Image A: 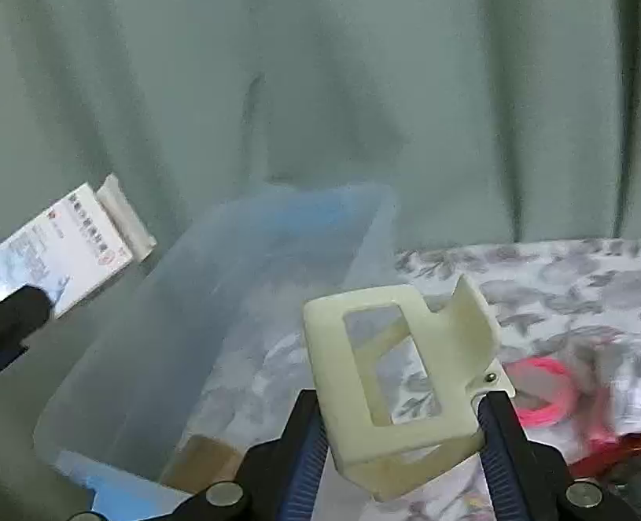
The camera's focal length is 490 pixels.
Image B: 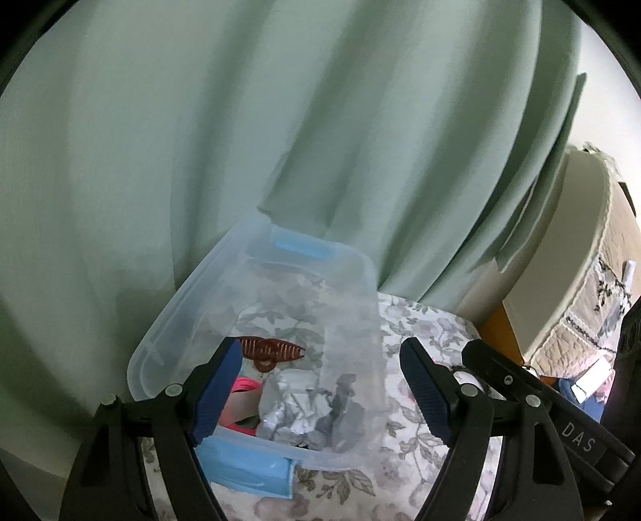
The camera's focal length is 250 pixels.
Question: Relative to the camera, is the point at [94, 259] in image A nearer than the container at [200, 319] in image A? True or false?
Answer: true

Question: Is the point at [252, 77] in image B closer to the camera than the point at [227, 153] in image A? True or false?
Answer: true

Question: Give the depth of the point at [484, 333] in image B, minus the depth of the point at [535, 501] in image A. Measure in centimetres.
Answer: 46.7 centimeters

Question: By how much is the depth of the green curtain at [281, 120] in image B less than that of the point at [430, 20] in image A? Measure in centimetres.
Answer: 6.5 centimeters

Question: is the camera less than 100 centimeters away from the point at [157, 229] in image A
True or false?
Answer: true

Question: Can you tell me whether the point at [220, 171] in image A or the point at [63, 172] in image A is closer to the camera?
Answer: the point at [63, 172] in image A

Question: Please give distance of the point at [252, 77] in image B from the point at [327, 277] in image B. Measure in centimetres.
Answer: 33.1 centimeters

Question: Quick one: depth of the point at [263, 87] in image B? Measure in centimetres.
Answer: 27.2 centimeters

